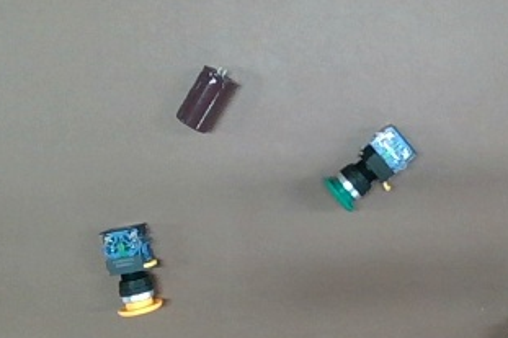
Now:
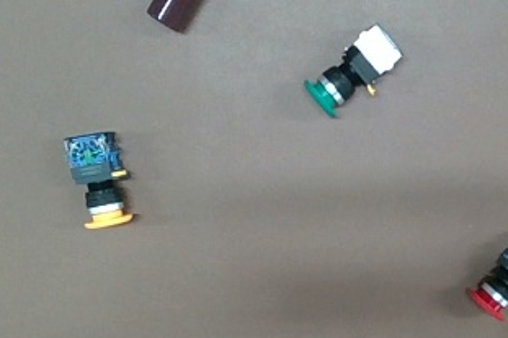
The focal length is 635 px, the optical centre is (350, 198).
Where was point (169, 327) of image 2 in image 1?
out of view
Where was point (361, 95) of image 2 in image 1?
[377, 190]
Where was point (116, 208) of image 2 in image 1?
[148, 296]
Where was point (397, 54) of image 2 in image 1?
[411, 152]
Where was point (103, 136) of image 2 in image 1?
[135, 229]
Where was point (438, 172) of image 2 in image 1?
[451, 260]
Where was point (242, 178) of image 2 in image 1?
[265, 266]
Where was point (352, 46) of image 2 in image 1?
[368, 146]
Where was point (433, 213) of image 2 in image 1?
[446, 298]
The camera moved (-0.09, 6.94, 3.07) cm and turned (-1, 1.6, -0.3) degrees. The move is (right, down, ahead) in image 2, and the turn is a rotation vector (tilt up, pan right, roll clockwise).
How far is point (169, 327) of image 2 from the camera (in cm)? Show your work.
Same point in image 1: out of view, so can't triangulate
Depth by eye: about 57.3 cm
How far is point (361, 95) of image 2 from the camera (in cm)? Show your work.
Same point in image 1: (377, 190)
Lens distortion: small
Corrected for the turn = (377, 190) rotated by (1, -1.6, 0.3) degrees = (359, 179)
Disparity in y = 179 - 95 = 84 px
Pixels from centre = 179 - 198 = -19 px
Depth = (focal length * move down - pixels from centre * move ahead) / disparity = (635 * 6.94 - (-19) * 3.07) / 84 = (4406.9 - (-58.33)) / 84 = 4465.23 / 84 = 53.2 cm
